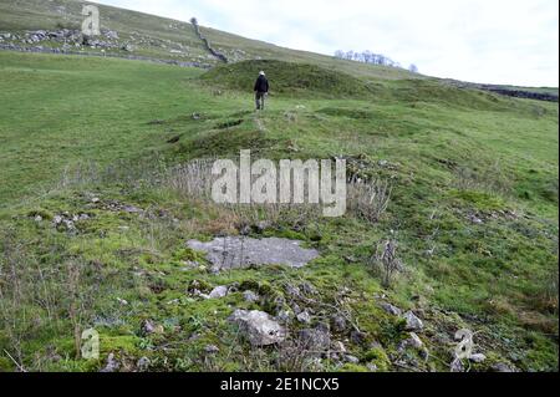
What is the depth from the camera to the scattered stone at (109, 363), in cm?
555.1
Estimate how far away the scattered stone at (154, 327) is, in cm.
632.4
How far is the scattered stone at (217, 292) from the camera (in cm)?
760.2
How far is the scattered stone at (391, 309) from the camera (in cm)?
744.9
